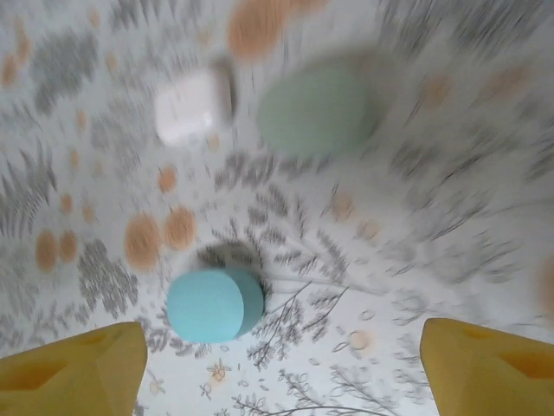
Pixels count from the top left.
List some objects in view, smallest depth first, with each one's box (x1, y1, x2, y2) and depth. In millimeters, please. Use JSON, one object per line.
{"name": "green oval object", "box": [258, 66, 377, 157], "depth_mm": 162}
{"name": "light blue cylinder", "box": [167, 269, 264, 343], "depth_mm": 186}

